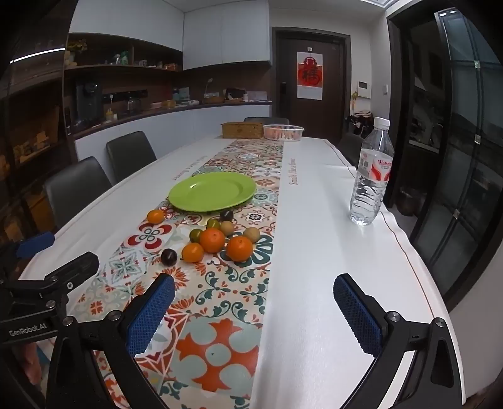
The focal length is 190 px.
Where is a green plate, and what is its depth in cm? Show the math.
Position in the image: (217, 191)
Endpoints: (168, 197), (255, 186)
Span in pixels = √((255 - 168)² + (197 - 186)²) = 88 px
Actual span ≈ 22.0 cm
Distance from the camera = focal length × actual span / span in pixels = 190 × 22.0 / 88 = 47.5 cm
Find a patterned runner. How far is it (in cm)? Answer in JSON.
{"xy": [200, 358], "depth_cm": 16.5}
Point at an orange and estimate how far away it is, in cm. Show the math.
Position in the image: (212, 239)
Endpoints: (212, 227), (212, 253)
Span in pixels = 253 - 227 = 26 px
Actual span ≈ 4.1 cm
Distance from the camera = focal length × actual span / span in pixels = 190 × 4.1 / 26 = 30.0 cm
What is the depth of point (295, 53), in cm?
180.6
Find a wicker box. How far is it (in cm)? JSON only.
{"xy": [231, 130], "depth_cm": 116.1}
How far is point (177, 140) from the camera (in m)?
1.757
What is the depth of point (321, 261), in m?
0.294
